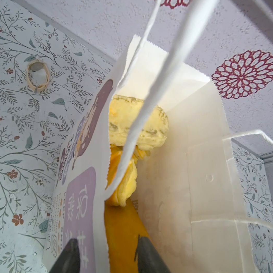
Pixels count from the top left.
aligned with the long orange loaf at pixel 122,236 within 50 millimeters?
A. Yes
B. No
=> B.
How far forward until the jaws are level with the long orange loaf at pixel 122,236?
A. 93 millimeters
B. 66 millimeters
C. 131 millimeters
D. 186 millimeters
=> B.
